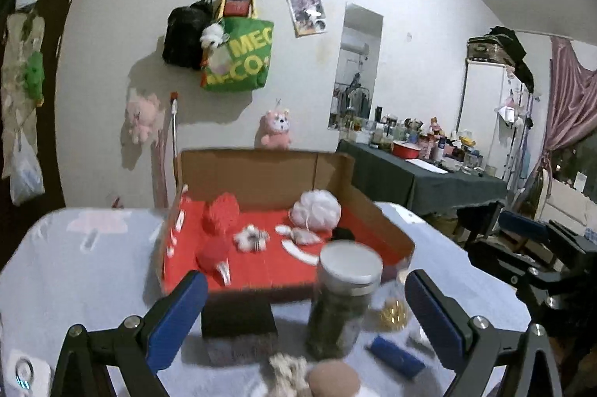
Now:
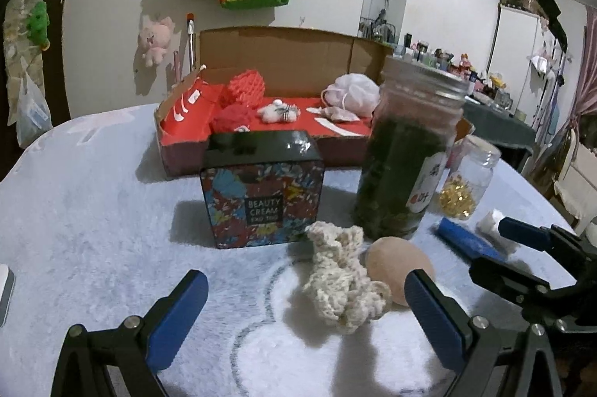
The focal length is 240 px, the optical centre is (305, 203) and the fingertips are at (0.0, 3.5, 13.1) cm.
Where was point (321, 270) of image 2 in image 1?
[279, 388]
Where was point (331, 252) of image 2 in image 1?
[284, 377]
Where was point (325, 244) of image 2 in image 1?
[280, 373]
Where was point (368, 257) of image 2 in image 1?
[311, 376]
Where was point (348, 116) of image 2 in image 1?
[310, 238]
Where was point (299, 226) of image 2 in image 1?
[266, 357]
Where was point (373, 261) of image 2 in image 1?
[314, 379]
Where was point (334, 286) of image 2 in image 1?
out of view
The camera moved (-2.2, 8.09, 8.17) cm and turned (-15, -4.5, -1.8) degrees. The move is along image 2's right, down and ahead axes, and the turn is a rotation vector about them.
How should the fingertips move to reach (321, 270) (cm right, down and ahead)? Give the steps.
Match in image 1: (279, 388)
Lens distortion: too large to triangulate
Depth by eye ≈ 12.6 cm
Right of the camera = (x - centre x) * depth / focal length = (321 - 305) * 12.6 / 240 = 0.8 cm
Down from the camera = (y - centre y) * depth / focal length = (270 - 203) * 12.6 / 240 = 3.5 cm
From the fingertips = (right, down, depth) - fingertips = (0.8, 3.5, 12.6) - (0.0, 3.5, 13.1) = (0.8, 0.0, -0.5) cm
If I closed now, would that point be between the fingertips? yes
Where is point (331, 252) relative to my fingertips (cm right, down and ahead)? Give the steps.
Match in image 1: (284, 377)
Lens distortion: too large to triangulate
Depth by eye ≈ 13.4 cm
Right of the camera = (x - centre x) * depth / focal length = (331 - 305) * 13.4 / 240 = 1.5 cm
Down from the camera = (y - centre y) * depth / focal length = (252 - 203) * 13.4 / 240 = 2.7 cm
From the fingertips = (right, down, depth) - fingertips = (1.5, 2.7, 13.4) - (0.0, 3.5, 13.1) = (1.5, -0.8, 0.3) cm
If I closed now, would that point be between the fingertips? yes
